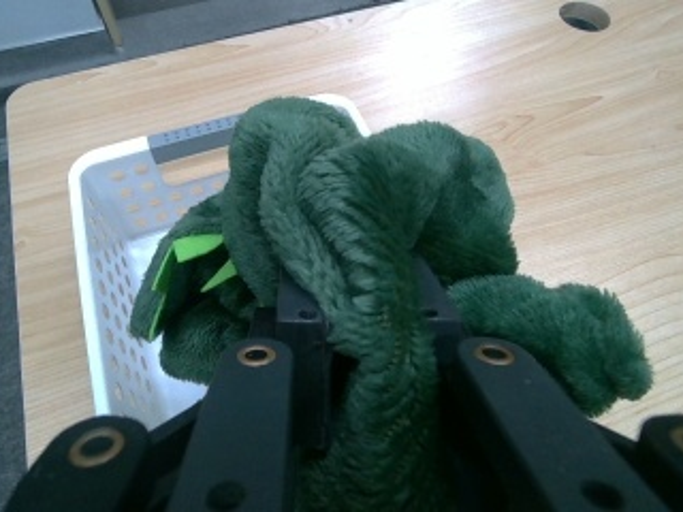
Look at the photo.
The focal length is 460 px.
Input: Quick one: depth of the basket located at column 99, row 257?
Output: The depth is 0.237 metres.
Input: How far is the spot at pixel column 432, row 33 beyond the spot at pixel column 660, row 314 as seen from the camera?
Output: Roughly 0.136 metres.
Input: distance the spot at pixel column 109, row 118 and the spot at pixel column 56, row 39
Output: Estimated: 1.182 metres.
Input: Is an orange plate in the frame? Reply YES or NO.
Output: NO
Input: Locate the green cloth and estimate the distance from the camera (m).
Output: column 361, row 246, 0.081 metres
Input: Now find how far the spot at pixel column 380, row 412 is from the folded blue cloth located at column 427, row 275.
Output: This image doesn't seem to have a folded blue cloth in it.
